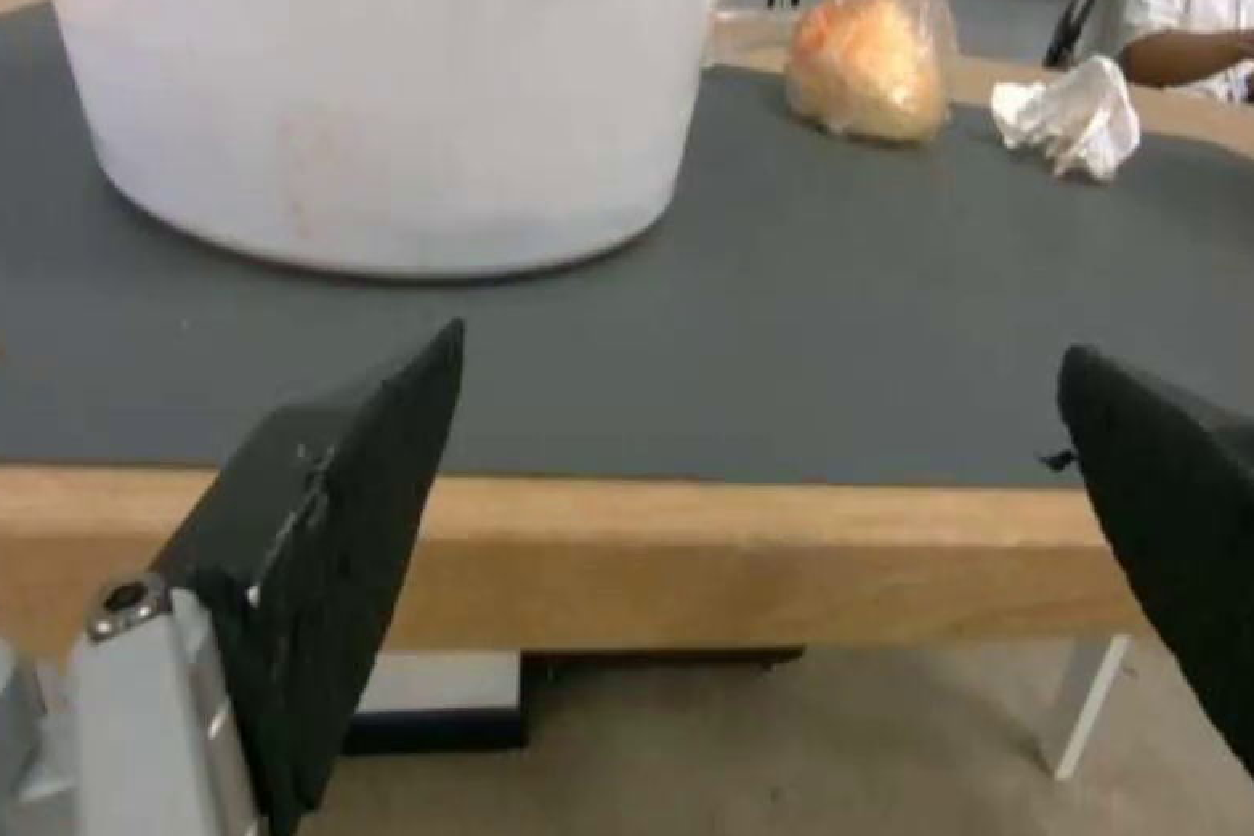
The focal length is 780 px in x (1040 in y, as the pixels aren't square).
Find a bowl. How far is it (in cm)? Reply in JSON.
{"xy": [369, 16], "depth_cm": 17.9}
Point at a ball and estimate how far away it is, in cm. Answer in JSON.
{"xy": [869, 68], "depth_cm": 41.8}
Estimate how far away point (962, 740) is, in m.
1.20
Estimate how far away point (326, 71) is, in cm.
18.4
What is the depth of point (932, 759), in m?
1.16
